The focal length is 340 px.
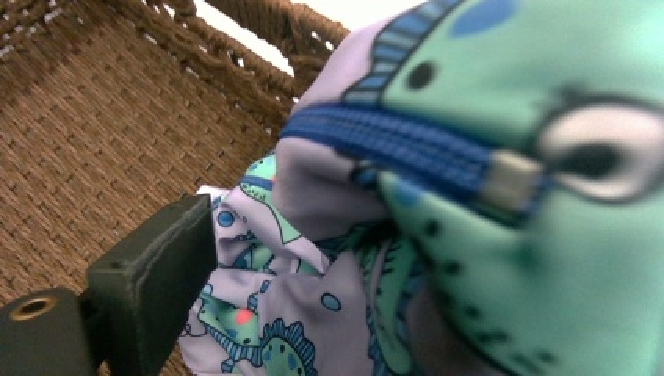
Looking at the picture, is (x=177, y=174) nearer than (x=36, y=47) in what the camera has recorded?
Yes

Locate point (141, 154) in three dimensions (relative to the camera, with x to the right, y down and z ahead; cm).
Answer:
(-13.2, -2.4, 23.5)

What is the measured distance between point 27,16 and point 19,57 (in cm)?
3.1

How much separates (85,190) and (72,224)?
0.93 inches

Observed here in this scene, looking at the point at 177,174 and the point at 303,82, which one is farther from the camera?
the point at 177,174

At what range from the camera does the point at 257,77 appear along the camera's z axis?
7.51 inches

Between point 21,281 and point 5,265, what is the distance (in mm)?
16

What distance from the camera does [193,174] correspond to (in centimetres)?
23.2

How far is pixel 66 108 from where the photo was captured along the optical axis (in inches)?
9.67

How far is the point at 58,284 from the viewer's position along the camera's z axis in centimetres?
20.8

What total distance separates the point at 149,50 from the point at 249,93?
110 mm

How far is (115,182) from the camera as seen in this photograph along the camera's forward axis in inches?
9.02

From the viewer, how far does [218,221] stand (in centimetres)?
16.8

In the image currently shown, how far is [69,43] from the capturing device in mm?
263

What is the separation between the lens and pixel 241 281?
0.521 ft

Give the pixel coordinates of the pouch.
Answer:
(484, 235)

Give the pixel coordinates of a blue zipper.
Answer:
(392, 141)

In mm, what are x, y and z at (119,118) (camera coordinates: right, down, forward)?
(-153, -51, 244)

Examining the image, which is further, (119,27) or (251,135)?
(119,27)
